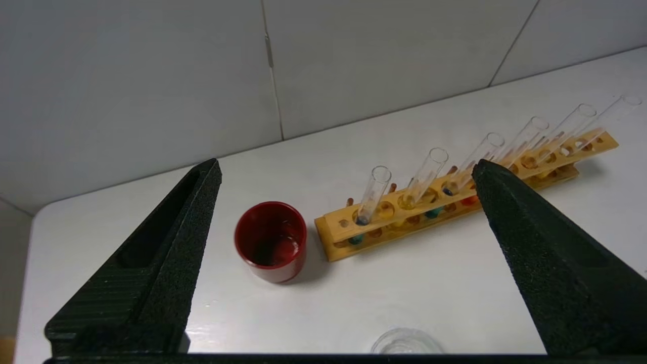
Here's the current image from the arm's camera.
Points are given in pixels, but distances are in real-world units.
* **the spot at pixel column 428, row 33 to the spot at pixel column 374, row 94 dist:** 118 mm
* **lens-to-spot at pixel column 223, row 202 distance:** 491 mm
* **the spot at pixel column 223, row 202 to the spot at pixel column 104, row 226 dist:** 173 mm
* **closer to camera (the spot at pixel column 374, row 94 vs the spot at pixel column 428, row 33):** the spot at pixel column 428, row 33
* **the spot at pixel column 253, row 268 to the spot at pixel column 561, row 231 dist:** 322 mm
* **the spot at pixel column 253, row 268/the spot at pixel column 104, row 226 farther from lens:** the spot at pixel column 104, row 226
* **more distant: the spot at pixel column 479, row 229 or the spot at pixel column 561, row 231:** the spot at pixel column 479, row 229
